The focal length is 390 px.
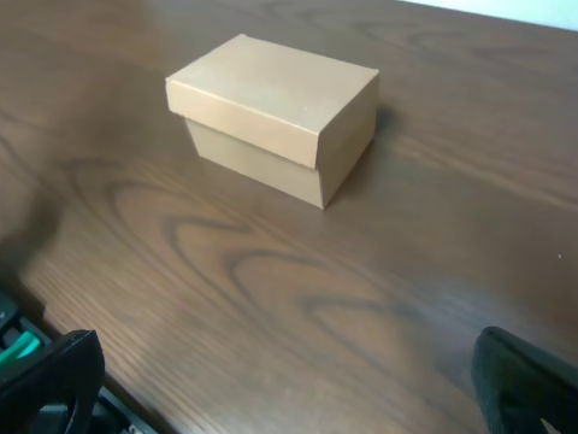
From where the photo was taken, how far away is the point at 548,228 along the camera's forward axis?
1.328ft

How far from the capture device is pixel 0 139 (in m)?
0.604

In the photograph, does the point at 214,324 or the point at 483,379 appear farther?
the point at 214,324

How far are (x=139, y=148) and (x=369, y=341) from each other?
1.324ft

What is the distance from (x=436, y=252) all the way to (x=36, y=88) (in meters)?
0.706

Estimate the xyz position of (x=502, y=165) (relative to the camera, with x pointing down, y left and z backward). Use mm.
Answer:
(-60, -250, -458)

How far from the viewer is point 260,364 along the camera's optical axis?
1.185 feet

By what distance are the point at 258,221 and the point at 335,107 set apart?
15.6cm

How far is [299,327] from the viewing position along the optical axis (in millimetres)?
377

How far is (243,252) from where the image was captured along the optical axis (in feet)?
1.418

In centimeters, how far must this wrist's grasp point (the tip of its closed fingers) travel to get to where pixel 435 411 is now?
28.8

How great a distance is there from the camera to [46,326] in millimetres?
409

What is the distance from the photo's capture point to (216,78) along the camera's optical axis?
0.425 m

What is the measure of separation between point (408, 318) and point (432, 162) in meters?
0.203

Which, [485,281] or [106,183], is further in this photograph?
[106,183]

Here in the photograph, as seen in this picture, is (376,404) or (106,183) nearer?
(376,404)

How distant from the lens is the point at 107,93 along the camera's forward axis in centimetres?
63.9

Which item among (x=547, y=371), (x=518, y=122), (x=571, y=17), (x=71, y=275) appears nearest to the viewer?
(x=547, y=371)

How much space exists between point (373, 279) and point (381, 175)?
0.451 ft

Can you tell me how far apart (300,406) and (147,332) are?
0.169 m

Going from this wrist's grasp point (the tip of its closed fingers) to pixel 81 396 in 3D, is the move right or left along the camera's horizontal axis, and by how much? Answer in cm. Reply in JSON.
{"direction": "left", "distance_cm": 4.5}

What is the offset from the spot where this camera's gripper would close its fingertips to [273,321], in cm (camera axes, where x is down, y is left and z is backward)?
(6.8, 1.3, -28.9)

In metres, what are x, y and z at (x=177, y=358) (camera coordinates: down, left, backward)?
(0.136, 0.107, -0.373)

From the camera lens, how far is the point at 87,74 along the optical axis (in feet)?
2.233

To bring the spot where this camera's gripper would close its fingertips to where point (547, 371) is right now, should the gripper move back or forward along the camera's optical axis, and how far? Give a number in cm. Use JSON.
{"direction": "back", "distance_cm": 2.6}

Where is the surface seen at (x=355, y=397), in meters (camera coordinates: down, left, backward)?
(0.155, -0.057, -0.336)

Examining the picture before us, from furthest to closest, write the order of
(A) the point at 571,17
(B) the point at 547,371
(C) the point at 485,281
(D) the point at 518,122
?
(A) the point at 571,17 > (D) the point at 518,122 > (C) the point at 485,281 > (B) the point at 547,371
